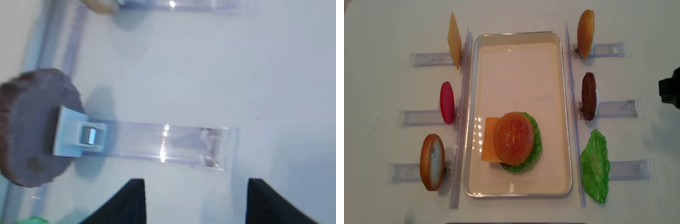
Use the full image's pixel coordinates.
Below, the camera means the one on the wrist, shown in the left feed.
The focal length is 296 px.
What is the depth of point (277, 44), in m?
0.261
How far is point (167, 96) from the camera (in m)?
0.267
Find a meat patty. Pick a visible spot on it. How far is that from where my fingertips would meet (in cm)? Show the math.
Where the fingertips would meet: at (195, 197), depth ≈ 12.2 cm
Meat patty: at (33, 125), depth ≈ 20.2 cm
Forward = object depth - fingertip depth = 20.2 - 12.2 = 8.0 cm
Right of the fingertips ≈ -10.9 cm
Down from the fingertips ≈ -3.3 cm
Total distance = sqrt(forward^2 + right^2 + down^2) = sqrt(8.0^2 + (-10.9)^2 + (-3.3)^2) = 13.9 cm
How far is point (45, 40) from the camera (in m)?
0.290
